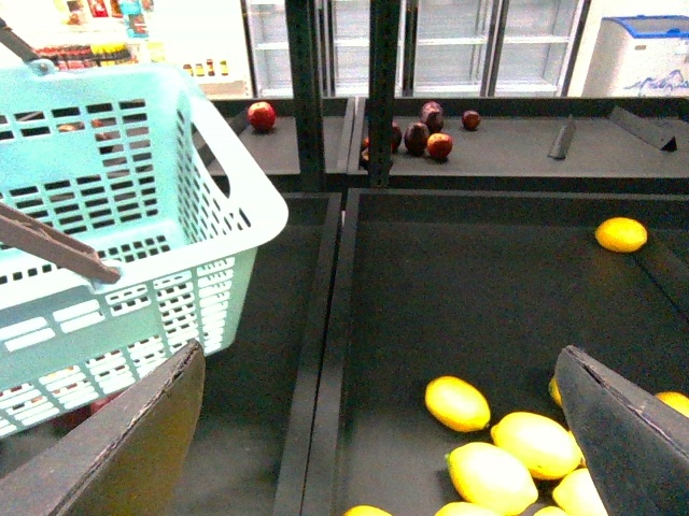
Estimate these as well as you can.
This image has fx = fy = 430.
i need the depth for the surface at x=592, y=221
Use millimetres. Around 883 millimetres.
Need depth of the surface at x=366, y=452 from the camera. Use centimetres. 49.4 centimetres.
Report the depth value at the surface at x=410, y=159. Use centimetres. About 122.2 centimetres.
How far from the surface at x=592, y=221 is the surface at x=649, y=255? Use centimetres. Approximately 13.1 centimetres.
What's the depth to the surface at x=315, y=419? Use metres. The camera is 0.478 metres from the surface at x=315, y=419.
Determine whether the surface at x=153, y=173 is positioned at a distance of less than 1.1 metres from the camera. yes
